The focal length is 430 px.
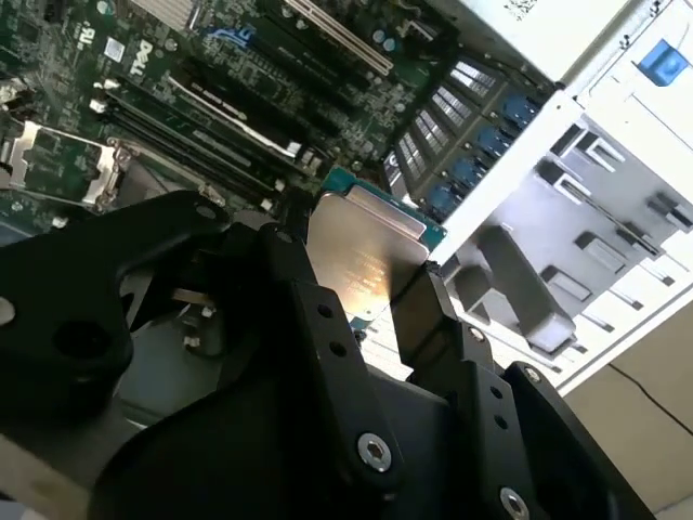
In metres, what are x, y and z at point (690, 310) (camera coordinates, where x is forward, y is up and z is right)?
(1.528, -0.185, 1.243)

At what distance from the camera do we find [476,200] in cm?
21.6

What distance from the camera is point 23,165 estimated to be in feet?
1.056

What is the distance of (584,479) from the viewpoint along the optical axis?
0.288ft

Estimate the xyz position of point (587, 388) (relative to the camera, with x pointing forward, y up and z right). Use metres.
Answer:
(1.742, -0.531, 0.992)

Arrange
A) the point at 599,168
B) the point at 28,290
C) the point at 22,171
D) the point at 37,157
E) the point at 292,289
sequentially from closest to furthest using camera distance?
the point at 28,290
the point at 292,289
the point at 22,171
the point at 37,157
the point at 599,168

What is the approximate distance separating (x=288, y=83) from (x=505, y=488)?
316 millimetres

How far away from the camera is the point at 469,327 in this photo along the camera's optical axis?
0.121 meters

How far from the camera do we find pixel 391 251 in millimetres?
142

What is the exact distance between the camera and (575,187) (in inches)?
14.49

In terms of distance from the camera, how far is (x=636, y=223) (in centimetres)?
41.2

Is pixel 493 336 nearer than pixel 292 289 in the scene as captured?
No

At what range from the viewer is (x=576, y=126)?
12.94 inches

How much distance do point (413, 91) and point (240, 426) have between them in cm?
31.2

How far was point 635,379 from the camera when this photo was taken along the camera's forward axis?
170.7cm

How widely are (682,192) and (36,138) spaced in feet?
1.901

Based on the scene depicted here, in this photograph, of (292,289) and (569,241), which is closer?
(292,289)

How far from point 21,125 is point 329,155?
0.246 m

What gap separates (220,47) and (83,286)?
0.294m

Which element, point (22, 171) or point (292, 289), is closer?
point (292, 289)

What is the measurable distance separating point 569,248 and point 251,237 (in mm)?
401

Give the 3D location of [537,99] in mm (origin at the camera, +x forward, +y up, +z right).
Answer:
(210, 79, 95)

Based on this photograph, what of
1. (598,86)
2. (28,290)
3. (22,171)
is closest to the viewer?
(28,290)
